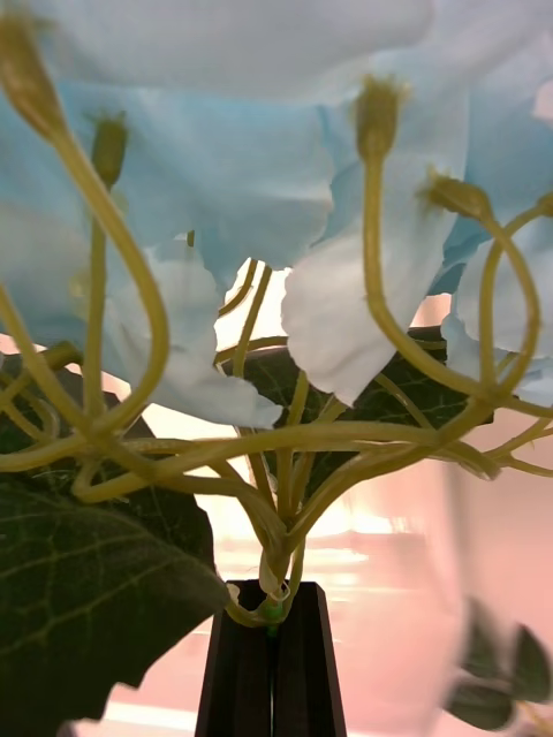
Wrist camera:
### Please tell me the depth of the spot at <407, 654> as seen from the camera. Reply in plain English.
Roughly 35.6 cm.

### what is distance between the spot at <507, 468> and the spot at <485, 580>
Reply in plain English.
Just about 8.8 cm.

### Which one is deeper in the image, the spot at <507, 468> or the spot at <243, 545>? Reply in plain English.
The spot at <243, 545> lies farther out.

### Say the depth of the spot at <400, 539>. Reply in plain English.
Close to 34.0 cm.

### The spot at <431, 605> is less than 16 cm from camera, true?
no

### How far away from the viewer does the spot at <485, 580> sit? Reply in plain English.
Close to 32.7 cm.

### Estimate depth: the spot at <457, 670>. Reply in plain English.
Roughly 34.4 cm.

